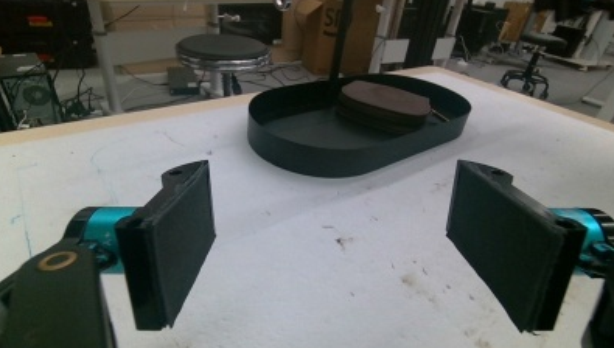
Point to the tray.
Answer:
(307, 143)

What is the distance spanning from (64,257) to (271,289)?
0.148 meters

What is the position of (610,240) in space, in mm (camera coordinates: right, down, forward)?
(67, 15, 75)

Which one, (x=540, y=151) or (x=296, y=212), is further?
(x=540, y=151)

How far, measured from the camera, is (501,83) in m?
2.918

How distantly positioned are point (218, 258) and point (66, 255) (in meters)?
0.156

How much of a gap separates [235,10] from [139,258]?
2.811m

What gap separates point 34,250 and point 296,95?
0.973 ft

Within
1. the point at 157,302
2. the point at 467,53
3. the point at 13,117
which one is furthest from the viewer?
the point at 467,53

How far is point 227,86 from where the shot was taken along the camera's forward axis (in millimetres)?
1164

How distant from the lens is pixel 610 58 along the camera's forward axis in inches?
168.12

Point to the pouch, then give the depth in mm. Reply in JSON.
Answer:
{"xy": [384, 106], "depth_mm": 386}

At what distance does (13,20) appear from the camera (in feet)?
6.487

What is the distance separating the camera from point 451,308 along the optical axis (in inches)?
7.85

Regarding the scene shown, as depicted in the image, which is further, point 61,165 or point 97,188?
point 61,165

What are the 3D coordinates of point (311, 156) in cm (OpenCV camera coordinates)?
(0.4, -1.5, 29.0)

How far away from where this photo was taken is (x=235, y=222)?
0.242 metres

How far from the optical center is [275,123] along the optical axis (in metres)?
0.384

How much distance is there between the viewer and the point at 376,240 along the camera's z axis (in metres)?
0.243
